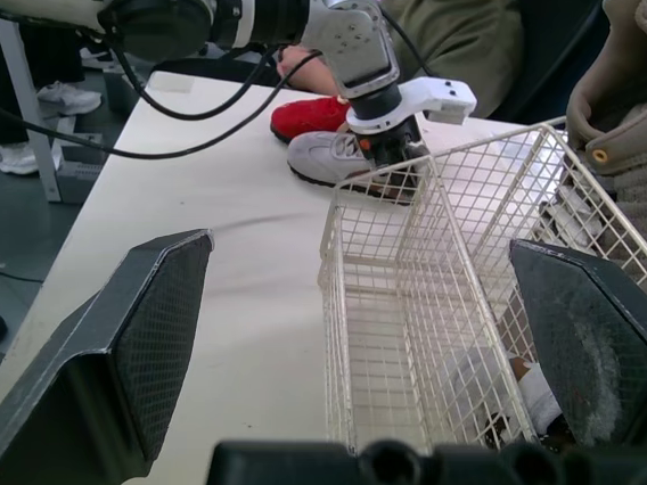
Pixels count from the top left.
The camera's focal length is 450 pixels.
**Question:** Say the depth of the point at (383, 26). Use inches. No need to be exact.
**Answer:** 14 inches

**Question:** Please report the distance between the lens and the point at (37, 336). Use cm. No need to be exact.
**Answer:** 31 centimeters

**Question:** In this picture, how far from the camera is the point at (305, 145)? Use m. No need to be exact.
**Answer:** 0.49 meters

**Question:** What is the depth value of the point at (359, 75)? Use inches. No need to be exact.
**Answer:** 15 inches

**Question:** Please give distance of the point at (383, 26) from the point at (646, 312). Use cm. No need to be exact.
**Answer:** 34 centimeters

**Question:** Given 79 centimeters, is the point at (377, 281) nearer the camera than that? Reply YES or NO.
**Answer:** YES

